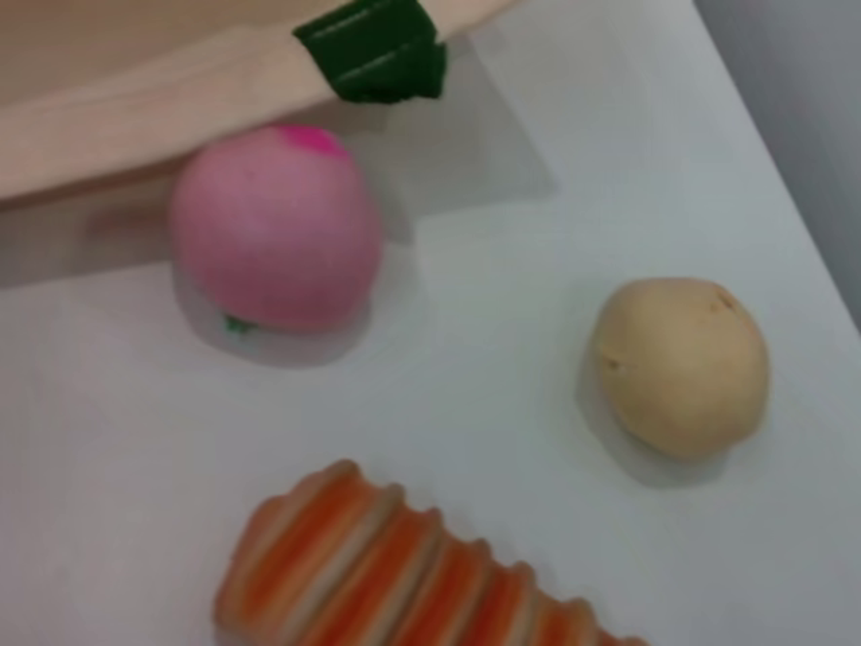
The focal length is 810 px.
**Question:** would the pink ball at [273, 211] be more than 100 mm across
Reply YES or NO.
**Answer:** NO

